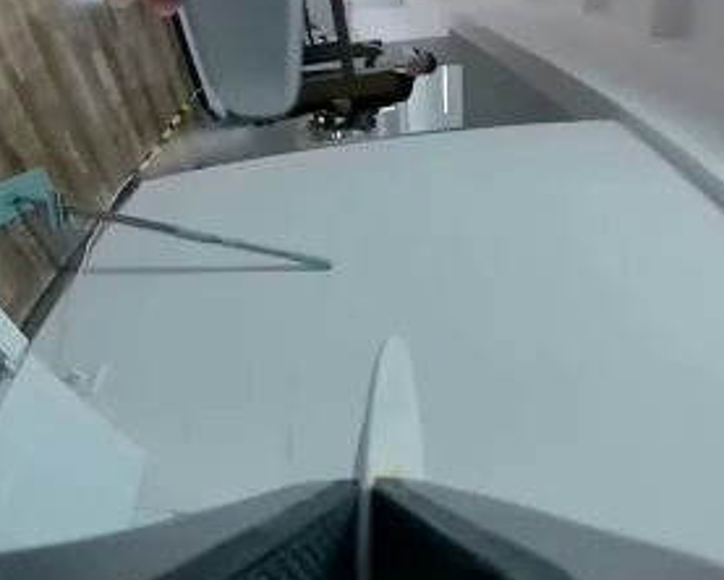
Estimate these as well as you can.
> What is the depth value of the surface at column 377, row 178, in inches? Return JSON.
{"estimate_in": 46.8}
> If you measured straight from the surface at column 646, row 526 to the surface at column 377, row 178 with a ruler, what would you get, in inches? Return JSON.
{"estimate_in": 42.4}
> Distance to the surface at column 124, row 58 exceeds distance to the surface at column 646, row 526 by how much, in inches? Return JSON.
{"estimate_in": 42.9}
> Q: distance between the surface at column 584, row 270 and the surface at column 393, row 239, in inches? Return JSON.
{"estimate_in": 17.7}
